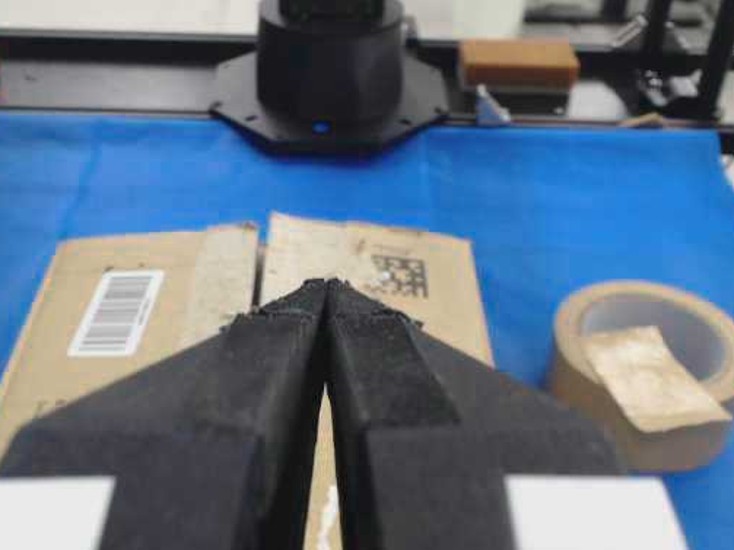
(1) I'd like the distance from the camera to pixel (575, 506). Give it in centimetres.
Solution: approximately 6.7 cm
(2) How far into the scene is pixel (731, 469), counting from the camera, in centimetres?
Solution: approximately 49.3 cm
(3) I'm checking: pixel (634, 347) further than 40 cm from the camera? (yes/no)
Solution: yes
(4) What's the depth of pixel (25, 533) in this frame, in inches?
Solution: approximately 2.5 in
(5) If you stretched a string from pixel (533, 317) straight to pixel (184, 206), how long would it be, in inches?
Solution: approximately 10.1 in
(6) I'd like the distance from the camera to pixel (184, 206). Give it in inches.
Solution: approximately 26.0 in
